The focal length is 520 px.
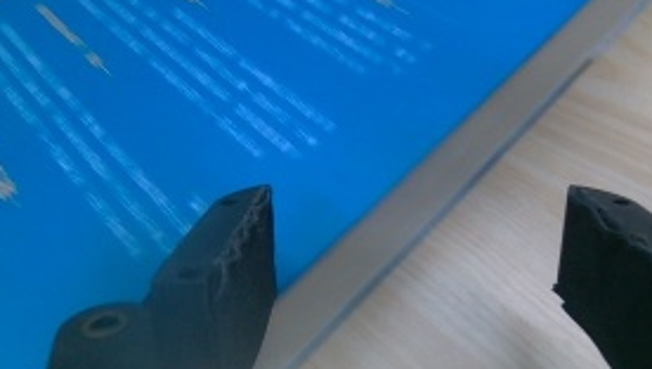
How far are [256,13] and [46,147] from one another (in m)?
0.075

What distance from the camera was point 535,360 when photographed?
125 mm

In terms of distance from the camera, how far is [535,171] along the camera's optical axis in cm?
15.2

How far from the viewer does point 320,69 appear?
0.469 feet

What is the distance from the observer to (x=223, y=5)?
174 mm

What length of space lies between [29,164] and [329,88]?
88mm

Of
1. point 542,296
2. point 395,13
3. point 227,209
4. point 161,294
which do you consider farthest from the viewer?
point 395,13

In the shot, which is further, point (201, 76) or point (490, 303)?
point (201, 76)

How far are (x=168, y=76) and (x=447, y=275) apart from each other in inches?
4.02

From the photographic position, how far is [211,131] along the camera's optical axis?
0.444 ft

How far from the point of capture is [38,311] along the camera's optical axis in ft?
0.342

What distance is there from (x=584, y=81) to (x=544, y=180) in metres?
0.042

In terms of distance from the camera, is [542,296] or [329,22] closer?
[542,296]

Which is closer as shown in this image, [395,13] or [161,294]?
[161,294]

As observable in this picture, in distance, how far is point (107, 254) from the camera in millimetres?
112

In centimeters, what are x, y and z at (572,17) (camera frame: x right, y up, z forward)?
(7.2, 4.8, 14.3)

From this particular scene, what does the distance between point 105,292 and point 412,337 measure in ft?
0.246

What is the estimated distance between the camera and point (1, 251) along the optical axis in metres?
0.138

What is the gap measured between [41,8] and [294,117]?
0.392 feet

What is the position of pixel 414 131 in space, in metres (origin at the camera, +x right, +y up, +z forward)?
(0.021, 0.012, 0.117)

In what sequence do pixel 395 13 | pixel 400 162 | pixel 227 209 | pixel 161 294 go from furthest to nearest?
pixel 395 13, pixel 400 162, pixel 227 209, pixel 161 294

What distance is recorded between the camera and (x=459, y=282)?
139 mm

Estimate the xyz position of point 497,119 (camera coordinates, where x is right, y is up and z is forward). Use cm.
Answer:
(4.9, 1.9, 14.4)
